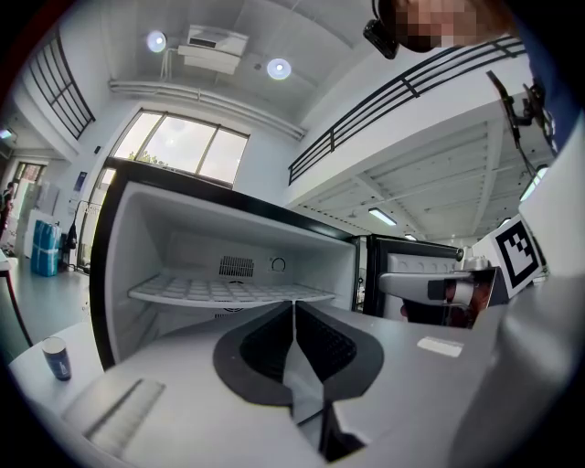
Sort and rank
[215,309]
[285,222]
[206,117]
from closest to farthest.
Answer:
[285,222]
[215,309]
[206,117]

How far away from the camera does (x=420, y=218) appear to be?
306.0 cm

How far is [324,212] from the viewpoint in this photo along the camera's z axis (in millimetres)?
3738

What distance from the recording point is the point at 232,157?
3.134 meters

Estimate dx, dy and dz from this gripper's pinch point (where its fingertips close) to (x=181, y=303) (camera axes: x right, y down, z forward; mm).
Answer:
(-142, 32, 19)

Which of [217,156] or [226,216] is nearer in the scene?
[226,216]

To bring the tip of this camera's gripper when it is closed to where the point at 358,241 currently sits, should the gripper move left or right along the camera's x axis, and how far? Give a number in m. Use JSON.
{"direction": "right", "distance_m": 0.142}

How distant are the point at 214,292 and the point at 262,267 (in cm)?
18.1

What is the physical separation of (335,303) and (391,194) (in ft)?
10.106

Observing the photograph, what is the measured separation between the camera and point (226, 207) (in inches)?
5.63

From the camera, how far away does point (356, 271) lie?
11.07 inches

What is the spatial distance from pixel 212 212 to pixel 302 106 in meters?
4.361

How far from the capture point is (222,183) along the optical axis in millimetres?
2962

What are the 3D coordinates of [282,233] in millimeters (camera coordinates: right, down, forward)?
(-15, 0, 209)

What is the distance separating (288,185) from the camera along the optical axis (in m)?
3.460

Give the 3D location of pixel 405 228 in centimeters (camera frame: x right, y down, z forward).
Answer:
(362.6, -14.0, 373.0)

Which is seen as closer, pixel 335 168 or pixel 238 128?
pixel 335 168

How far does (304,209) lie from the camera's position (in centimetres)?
360.5

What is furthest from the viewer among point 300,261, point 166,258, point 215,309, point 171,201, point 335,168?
point 335,168

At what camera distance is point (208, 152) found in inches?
112.12

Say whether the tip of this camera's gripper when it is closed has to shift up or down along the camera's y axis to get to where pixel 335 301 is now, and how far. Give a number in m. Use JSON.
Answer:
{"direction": "down", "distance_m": 0.100}

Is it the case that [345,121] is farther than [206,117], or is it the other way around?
[206,117]

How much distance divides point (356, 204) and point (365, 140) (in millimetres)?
1668

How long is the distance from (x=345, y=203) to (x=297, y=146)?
2.254 m

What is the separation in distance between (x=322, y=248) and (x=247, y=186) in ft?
10.301

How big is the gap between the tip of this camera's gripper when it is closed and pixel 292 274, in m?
0.328

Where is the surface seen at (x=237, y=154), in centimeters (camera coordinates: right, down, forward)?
(-145.6, -208.5, 319.3)
